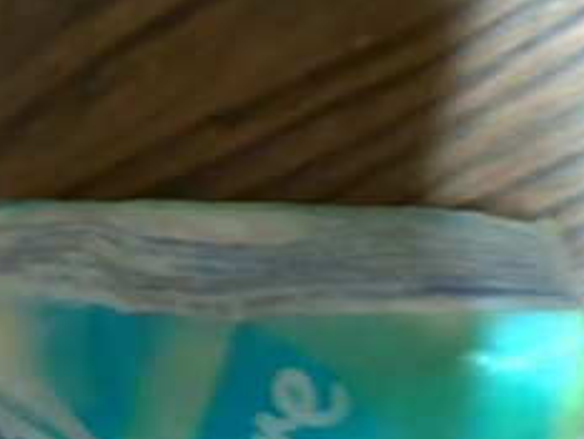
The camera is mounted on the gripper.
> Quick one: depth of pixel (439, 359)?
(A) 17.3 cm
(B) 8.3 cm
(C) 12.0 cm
B
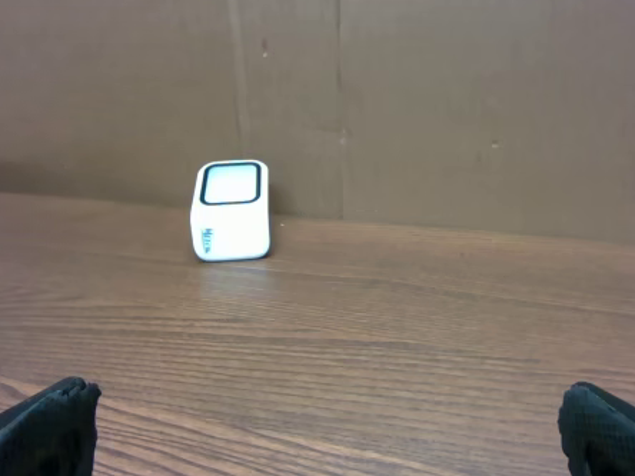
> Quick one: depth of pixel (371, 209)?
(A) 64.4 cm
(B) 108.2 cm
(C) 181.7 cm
A
